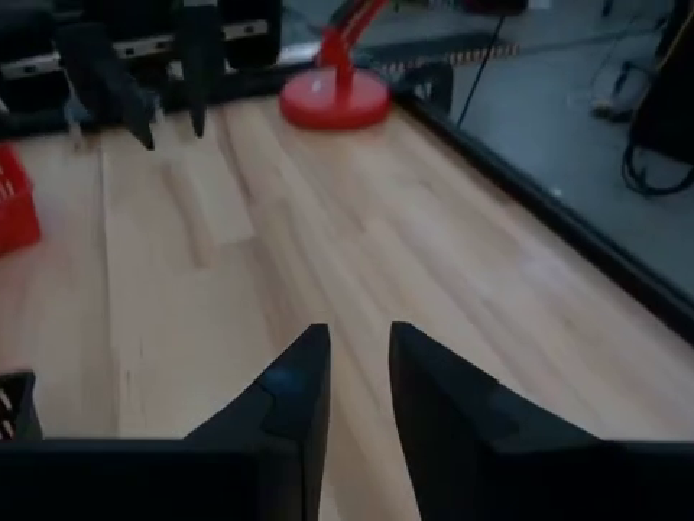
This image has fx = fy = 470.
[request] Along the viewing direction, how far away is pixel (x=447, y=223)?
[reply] 44.7 centimeters
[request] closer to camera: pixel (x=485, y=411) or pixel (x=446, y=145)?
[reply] pixel (x=485, y=411)
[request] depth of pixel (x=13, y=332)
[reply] 33.6 centimeters
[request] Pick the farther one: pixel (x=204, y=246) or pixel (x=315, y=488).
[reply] pixel (x=204, y=246)
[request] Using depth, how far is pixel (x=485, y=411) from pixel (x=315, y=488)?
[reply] 3.7 centimeters
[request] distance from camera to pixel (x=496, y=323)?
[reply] 35.5 centimeters
